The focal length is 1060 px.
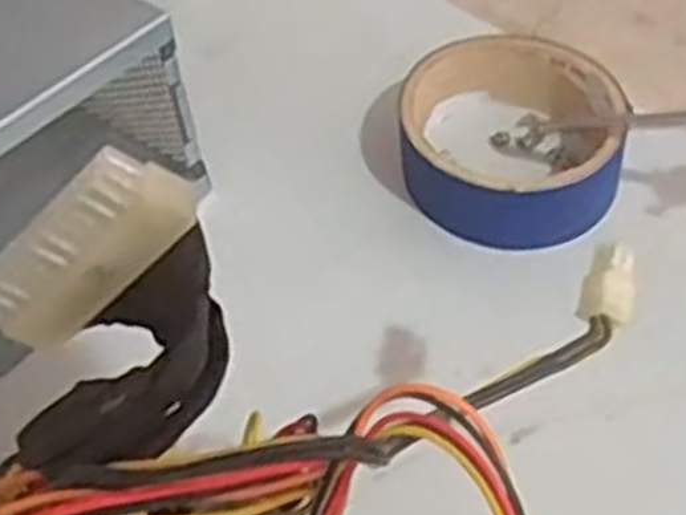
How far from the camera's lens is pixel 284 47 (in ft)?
1.64

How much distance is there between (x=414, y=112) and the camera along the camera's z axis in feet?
1.36

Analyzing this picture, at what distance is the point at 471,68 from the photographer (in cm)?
43.0

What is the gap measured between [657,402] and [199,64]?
26.1 centimetres

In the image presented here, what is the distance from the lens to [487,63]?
0.43 m

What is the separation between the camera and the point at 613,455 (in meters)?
0.35

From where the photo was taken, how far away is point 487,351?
38.0 centimetres

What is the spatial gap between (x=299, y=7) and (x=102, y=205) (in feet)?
1.03

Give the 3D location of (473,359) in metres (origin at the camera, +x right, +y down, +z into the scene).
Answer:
(0.047, 0.037, 0.379)

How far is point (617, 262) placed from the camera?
0.25 m

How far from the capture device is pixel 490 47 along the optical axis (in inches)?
16.98

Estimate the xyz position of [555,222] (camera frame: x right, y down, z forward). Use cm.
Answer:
(8.4, -1.4, 41.5)

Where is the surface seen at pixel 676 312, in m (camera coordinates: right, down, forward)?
(0.123, 0.020, 0.380)

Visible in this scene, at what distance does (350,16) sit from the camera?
19.81 inches
